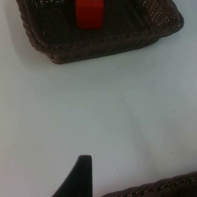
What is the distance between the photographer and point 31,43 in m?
0.41

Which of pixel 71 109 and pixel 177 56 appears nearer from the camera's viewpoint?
pixel 71 109

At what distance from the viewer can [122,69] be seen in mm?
498

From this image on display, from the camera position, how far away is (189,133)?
44.5 centimetres

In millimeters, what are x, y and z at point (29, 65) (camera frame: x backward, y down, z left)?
(-473, -63, 129)

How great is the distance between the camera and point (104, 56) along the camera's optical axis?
0.51m

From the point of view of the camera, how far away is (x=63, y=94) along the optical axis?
0.45 m

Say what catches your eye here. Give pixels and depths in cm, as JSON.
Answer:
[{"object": "basket", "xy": [106, 43], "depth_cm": 43.4}]

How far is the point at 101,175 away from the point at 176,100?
203 millimetres

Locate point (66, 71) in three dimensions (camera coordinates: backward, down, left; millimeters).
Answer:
(-476, -51, 60)

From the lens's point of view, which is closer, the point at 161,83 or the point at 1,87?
the point at 1,87

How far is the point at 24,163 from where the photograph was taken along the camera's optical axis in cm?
38.0

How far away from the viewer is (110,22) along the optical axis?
21.23 inches

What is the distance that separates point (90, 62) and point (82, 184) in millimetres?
420

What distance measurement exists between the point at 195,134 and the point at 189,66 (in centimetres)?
15.1

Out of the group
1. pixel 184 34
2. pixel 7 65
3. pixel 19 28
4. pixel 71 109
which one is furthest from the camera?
pixel 184 34

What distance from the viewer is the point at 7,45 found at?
48.8cm
